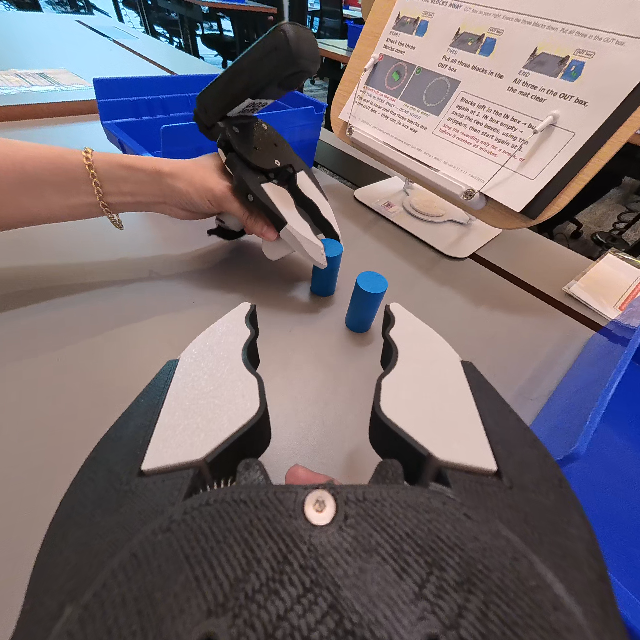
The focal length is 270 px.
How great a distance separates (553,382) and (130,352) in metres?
0.414

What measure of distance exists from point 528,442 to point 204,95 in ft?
1.023

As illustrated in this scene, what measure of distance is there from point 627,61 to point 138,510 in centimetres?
42.5

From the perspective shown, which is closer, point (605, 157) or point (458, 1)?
point (605, 157)

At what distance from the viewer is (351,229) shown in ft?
1.348

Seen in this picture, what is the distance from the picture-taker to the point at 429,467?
0.062m

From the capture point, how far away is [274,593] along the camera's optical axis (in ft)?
0.132

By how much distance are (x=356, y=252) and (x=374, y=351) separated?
0.534 ft

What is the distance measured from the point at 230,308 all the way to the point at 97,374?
0.410ft

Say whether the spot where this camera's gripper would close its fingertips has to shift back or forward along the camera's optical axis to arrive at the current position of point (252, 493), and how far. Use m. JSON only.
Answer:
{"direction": "back", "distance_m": 0.093}

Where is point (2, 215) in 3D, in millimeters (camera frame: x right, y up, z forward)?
(-269, 88, 228)

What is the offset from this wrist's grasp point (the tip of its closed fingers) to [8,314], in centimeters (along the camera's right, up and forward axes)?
(-29.1, -0.3, 10.6)

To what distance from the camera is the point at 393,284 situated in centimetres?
34.3

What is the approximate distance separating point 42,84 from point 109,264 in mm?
636

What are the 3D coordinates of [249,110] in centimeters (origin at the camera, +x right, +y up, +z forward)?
(-6.3, 18.6, 23.8)

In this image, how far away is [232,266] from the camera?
32.9 centimetres

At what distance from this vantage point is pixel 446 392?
3.08 inches

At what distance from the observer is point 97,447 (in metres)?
0.064

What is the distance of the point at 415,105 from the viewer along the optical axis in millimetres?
329

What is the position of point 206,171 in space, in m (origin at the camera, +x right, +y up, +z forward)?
(-0.107, 0.139, 0.252)

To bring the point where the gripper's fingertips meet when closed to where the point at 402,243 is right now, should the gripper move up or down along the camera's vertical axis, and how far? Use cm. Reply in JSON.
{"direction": "up", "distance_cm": 10.7}

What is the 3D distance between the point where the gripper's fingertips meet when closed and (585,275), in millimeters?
472

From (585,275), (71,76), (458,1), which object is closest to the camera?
(458,1)

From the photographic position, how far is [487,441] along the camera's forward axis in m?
0.065

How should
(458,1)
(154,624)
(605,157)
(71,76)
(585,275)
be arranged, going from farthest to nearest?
1. (71,76)
2. (585,275)
3. (458,1)
4. (605,157)
5. (154,624)

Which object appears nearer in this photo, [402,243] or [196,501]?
[196,501]

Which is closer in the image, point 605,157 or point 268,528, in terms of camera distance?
point 268,528
